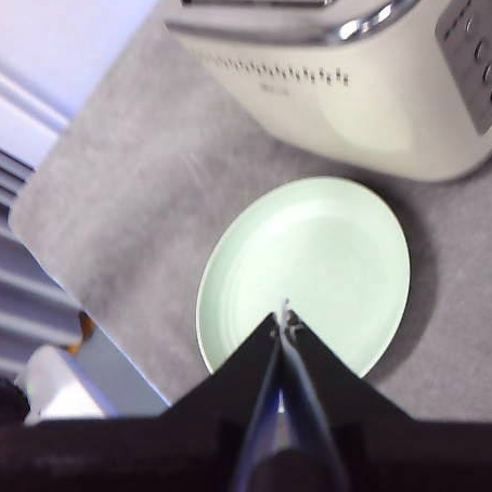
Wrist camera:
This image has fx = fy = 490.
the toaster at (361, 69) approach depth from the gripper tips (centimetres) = 19.6
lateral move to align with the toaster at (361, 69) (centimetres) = right: 4.5
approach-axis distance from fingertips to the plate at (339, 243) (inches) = 11.2
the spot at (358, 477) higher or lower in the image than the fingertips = lower
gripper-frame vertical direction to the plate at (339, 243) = down
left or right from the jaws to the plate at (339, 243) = right
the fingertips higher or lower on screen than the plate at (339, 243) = lower
